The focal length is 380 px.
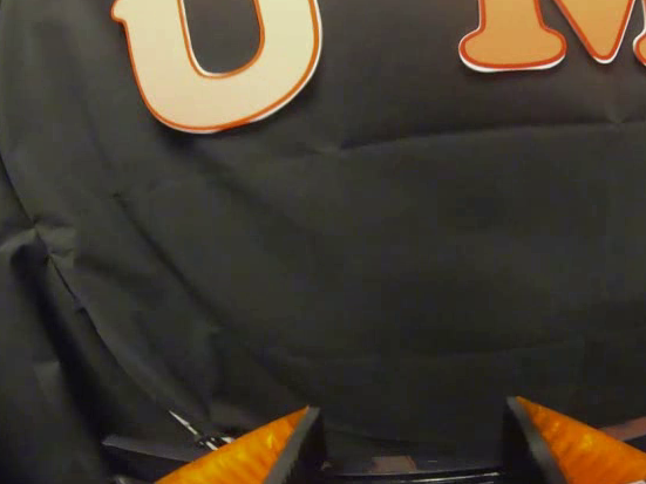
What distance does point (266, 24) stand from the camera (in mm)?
377

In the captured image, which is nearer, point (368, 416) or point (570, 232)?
point (570, 232)

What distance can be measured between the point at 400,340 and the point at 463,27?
1.674ft

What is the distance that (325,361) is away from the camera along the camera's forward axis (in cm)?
62.9

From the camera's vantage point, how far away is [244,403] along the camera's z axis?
30.04 inches

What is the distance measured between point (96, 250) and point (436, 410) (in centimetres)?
72.2

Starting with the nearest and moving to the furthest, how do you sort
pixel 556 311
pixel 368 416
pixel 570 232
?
pixel 570 232 < pixel 556 311 < pixel 368 416

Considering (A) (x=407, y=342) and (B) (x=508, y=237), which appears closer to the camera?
(B) (x=508, y=237)

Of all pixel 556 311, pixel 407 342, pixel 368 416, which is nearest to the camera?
pixel 556 311

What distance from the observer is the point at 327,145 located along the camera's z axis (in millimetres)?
441

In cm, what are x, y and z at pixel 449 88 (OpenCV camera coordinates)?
(13.1, -19.8, 37.1)

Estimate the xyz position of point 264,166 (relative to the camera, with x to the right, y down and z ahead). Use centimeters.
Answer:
(-7.8, -10.9, 47.6)

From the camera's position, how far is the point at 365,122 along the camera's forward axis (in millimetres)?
416

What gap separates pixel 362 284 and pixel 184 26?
0.489 metres

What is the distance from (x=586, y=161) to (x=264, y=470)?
1.550 ft

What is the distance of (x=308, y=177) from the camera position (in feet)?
1.533

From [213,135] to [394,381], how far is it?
0.540m

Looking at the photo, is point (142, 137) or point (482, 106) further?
point (142, 137)

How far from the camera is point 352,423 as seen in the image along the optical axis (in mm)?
713

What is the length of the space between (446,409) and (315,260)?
42.9 cm

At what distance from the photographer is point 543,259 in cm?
44.2

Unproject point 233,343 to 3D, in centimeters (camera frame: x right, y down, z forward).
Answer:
(-17.2, 21.1, 66.4)

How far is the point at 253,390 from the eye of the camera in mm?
728
